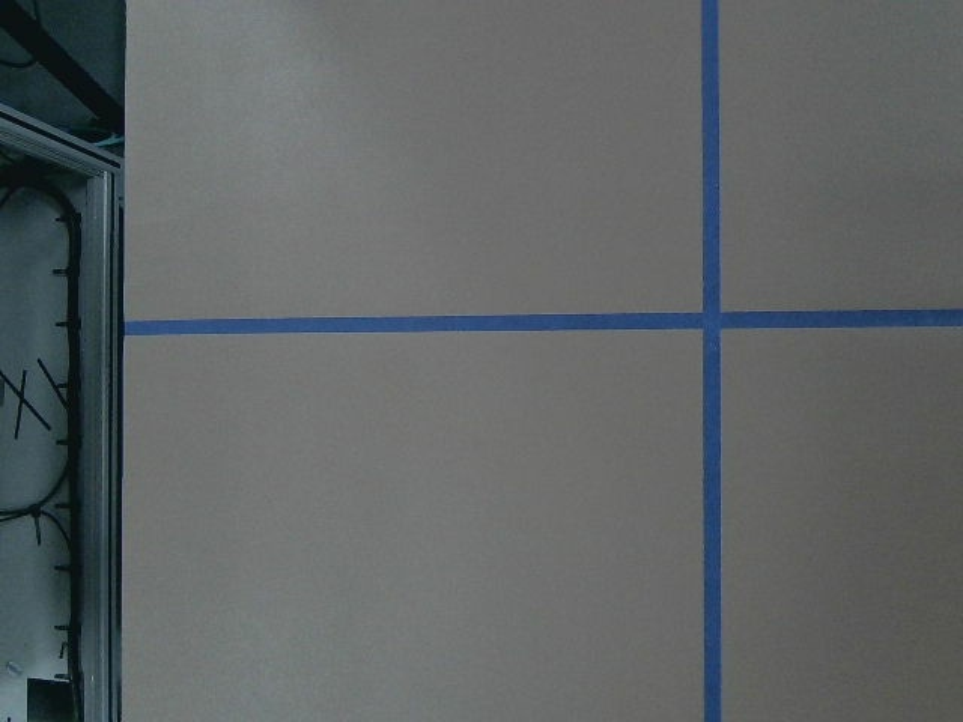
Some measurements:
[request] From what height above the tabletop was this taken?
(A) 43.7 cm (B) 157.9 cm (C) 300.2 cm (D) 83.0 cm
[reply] (A) 43.7 cm
